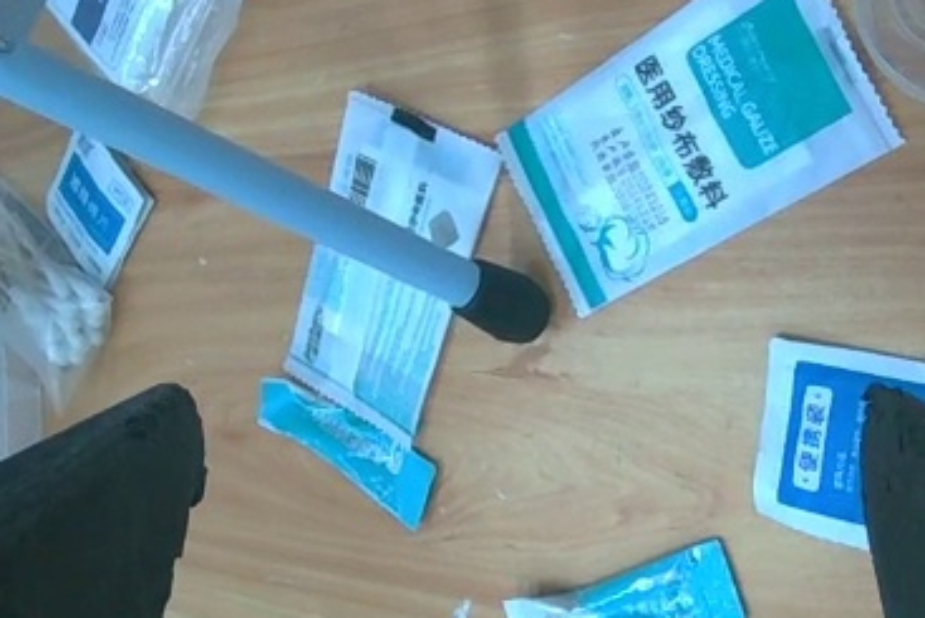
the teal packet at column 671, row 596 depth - 30.5 cm
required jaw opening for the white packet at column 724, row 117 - 5.7 cm
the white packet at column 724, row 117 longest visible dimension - 10.0 cm
